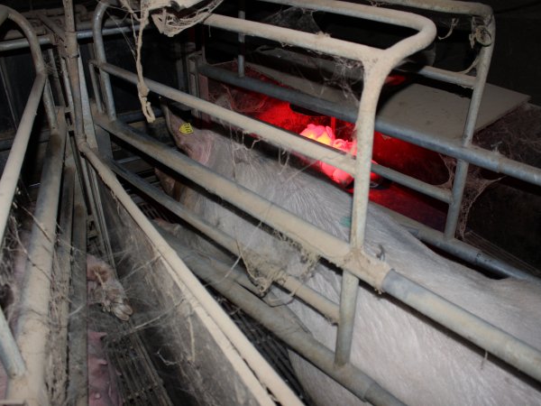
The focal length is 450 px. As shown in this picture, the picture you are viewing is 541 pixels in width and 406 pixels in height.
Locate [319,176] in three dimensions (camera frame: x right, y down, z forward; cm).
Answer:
(25, -14, 229)

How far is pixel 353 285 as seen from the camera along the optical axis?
1.16m

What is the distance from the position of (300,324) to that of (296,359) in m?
0.19

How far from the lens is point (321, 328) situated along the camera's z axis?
1774 mm

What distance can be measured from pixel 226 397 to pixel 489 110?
8.12 ft

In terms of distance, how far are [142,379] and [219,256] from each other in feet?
2.49

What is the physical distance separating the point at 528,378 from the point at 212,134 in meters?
2.13

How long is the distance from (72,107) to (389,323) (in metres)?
2.00

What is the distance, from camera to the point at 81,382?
4.96ft

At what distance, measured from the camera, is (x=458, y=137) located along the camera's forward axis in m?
2.33

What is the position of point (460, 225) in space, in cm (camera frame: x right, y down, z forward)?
(137, 16, 321)

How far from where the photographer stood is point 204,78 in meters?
3.39

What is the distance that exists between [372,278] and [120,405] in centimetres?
129

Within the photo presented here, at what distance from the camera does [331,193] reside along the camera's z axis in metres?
2.07

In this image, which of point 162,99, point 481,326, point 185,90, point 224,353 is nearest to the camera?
point 481,326

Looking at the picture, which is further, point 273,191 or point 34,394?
point 273,191

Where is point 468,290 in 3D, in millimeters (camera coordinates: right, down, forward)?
(688, 302, 1540)

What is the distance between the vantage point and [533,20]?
3.33 m

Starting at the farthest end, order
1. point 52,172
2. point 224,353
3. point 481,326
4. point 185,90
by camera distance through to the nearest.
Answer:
point 185,90 > point 52,172 > point 224,353 > point 481,326

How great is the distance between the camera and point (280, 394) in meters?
1.18

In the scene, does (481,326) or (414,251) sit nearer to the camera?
(481,326)

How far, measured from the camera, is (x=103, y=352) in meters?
1.91

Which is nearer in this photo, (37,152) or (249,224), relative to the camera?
(249,224)
